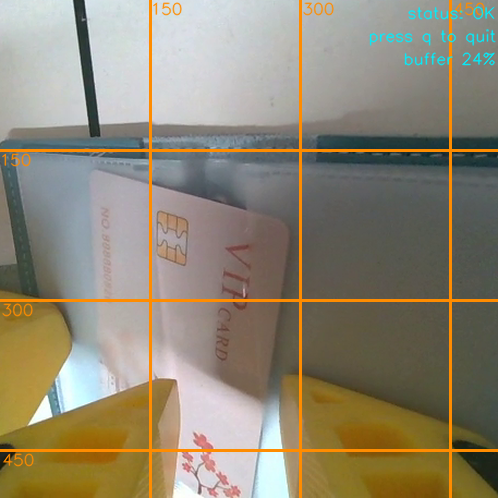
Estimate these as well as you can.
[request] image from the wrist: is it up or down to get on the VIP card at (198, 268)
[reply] up
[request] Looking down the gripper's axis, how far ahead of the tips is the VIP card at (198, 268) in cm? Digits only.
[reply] 1.8
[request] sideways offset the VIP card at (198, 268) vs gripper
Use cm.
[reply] 0.7 left
